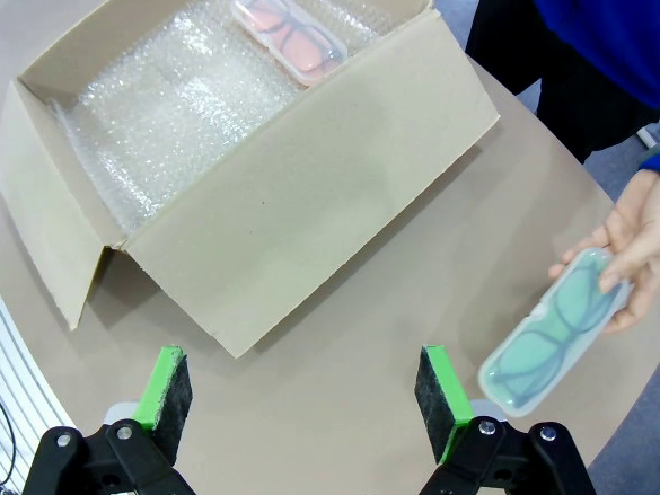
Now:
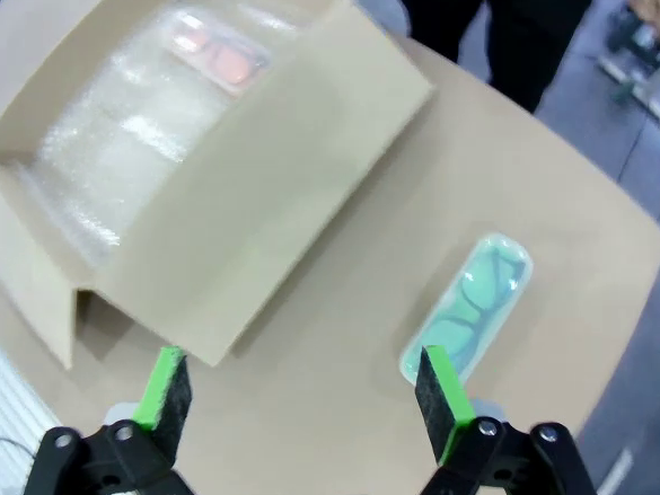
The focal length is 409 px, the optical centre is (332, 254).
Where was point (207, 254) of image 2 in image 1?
[254, 238]
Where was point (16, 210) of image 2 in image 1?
[50, 150]
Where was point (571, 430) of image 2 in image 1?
hidden
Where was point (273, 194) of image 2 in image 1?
[334, 190]
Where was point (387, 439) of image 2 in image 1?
[396, 457]
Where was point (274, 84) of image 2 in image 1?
[356, 79]
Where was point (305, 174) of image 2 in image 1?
[368, 176]
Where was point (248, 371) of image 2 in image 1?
[267, 366]
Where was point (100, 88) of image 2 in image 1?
[158, 45]
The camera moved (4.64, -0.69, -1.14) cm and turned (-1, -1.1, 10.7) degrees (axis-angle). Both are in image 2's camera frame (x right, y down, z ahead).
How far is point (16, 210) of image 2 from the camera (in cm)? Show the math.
Match in image 1: (50, 150)
Lens distortion: too large to triangulate
Depth by eye ≈ 30.6 cm
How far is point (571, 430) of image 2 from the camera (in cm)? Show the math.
Match in image 1: hidden, so can't triangulate
Depth by eye ≈ 34.1 cm
